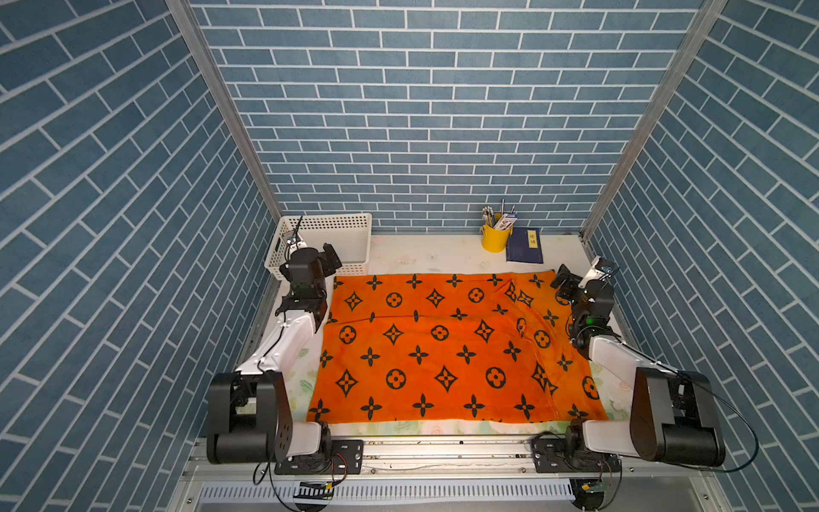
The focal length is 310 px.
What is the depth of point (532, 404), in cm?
83.0
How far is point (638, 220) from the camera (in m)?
0.987
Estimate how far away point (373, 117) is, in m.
0.912
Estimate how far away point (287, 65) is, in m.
0.807
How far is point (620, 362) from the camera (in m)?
0.560
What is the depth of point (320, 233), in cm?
121.9
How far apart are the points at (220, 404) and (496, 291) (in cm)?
80.7
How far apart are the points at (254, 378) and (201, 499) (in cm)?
51.6
